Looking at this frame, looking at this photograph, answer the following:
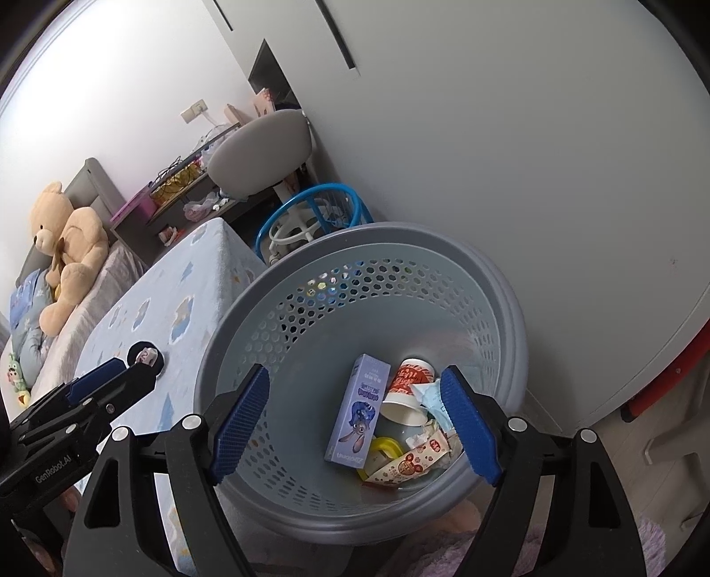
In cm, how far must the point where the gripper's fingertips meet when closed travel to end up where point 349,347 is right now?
23.4

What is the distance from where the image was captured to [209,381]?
211mm

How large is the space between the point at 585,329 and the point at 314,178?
1.35 meters

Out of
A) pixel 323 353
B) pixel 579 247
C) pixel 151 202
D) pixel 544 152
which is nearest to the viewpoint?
pixel 544 152

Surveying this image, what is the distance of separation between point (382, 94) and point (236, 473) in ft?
1.59

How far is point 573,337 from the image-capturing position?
0.848 ft

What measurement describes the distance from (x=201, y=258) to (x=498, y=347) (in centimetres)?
49.2

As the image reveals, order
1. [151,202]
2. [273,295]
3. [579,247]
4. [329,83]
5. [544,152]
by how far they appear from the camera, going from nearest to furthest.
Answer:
1. [544,152]
2. [579,247]
3. [273,295]
4. [329,83]
5. [151,202]

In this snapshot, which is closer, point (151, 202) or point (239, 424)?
point (239, 424)

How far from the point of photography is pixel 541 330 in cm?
32.4

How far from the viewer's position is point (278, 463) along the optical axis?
216 mm

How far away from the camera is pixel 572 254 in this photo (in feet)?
0.68

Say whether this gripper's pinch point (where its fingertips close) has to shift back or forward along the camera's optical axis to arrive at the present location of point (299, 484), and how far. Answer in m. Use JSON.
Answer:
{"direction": "forward", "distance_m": 0.071}

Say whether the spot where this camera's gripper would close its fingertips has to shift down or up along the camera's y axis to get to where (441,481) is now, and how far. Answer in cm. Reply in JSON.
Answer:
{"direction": "down", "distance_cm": 4.8}

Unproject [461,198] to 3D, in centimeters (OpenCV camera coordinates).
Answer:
(14.8, -13.8, 34.4)

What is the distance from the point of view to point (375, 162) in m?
0.53

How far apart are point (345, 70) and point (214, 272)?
41.5 centimetres

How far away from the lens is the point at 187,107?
3.879 ft

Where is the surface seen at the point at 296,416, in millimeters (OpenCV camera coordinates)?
(-72, 146, 307)

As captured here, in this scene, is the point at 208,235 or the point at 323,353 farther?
the point at 208,235

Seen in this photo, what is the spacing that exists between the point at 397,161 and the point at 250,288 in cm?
34.7

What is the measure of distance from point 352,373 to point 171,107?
1.95 meters

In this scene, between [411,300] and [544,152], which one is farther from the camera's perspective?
[411,300]

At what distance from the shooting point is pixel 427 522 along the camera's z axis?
0.09m

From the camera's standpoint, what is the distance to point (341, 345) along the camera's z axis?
35.4cm

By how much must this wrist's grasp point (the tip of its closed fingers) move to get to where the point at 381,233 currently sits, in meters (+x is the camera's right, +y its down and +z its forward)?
(0.024, -0.097, 0.123)

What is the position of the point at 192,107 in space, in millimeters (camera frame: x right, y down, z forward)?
(-1052, -1224, 1200)
